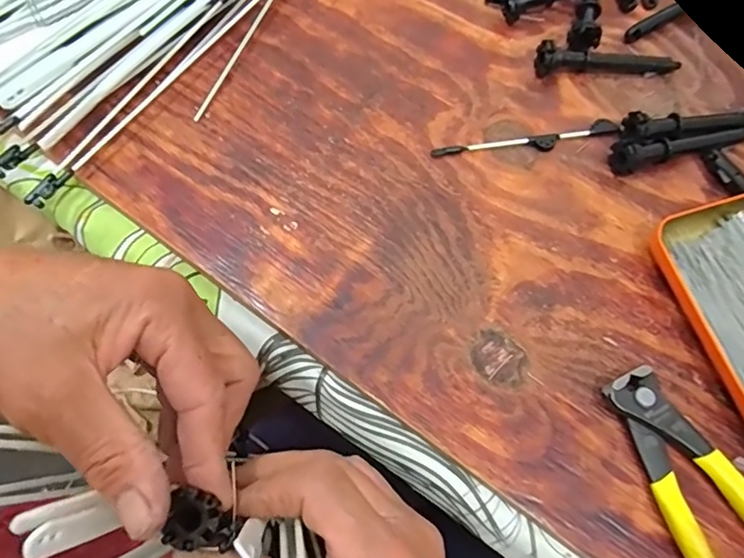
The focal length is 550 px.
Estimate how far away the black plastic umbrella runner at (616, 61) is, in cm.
35.7
